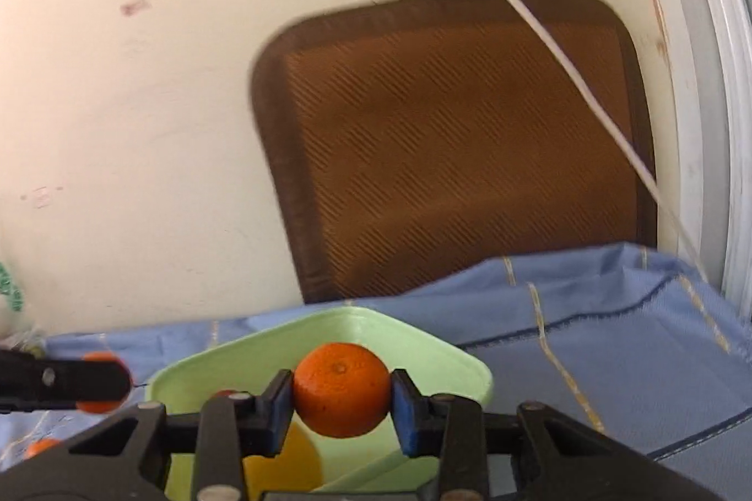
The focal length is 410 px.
Would getting the orange fruit at x=341, y=384 to the green basket at x=249, y=371 involve moving it closer to the camera or farther from the camera?
a. farther
b. closer
=> a
Is the gripper opening of 1.2 centimeters too narrow to fit around the orange fruit at x=341, y=384?
a. Yes
b. No
=> a
With the wrist camera held in place, toward which side should the green basket at x=249, y=371 be moved to centre it horizontally in the image?
a. left
b. right
=> b
